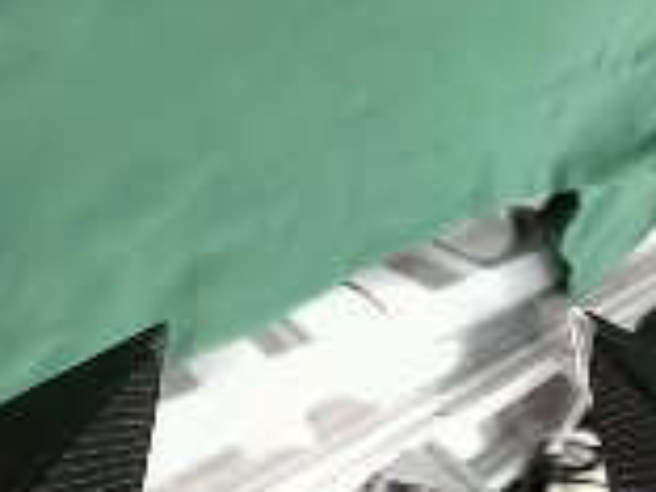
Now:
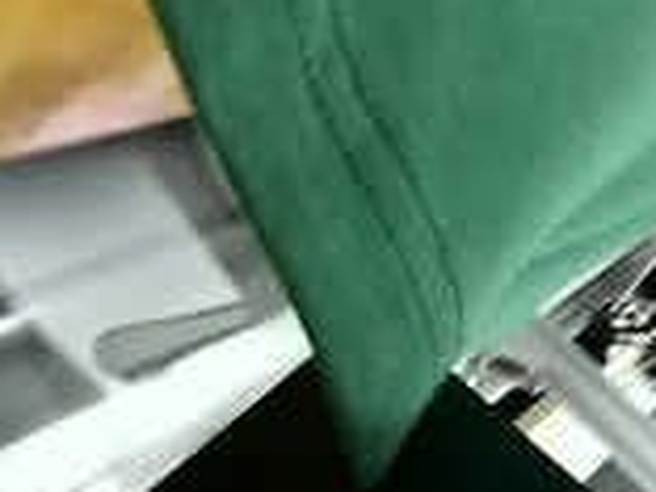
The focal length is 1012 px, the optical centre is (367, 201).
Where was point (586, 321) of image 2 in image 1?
[525, 461]
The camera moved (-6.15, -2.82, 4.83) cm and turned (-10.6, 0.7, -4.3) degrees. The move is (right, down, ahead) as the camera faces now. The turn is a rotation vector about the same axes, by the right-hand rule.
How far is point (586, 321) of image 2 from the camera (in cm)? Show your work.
In image 1: (525, 461)
Lens distortion: small
With the camera's turn undone = (525, 461) rotated by (10.6, -0.7, 4.3) degrees = (495, 278)
Shift in x = 495 − 586 = -91 px
Pixels from centre = 495 − 367 = 128 px
Depth = (focal length × move right − pixels from centre × move ahead) / shift = (1012 × (-6.15) − 128 × 4.83) / (-91) = (-6223.8 − 618.24) / (-91) = -6842.04 / (-91) = 75.2 cm
